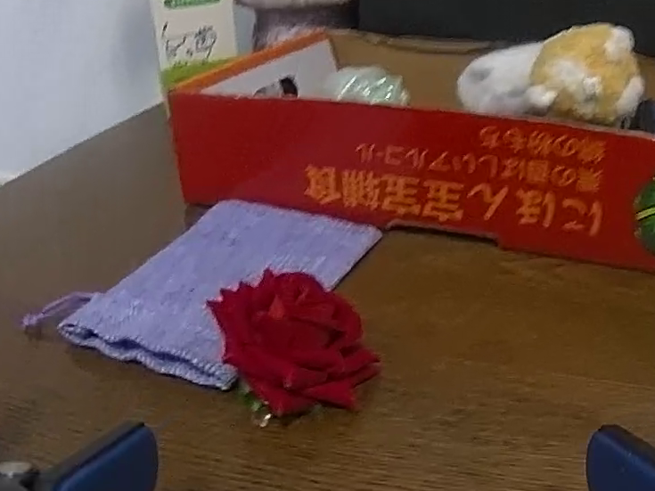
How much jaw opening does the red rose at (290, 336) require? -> around 4.7 centimeters
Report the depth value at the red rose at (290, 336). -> around 22.1 centimeters
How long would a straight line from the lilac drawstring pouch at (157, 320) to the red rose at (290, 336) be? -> around 7.8 centimeters
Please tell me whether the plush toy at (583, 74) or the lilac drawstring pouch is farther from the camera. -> the plush toy
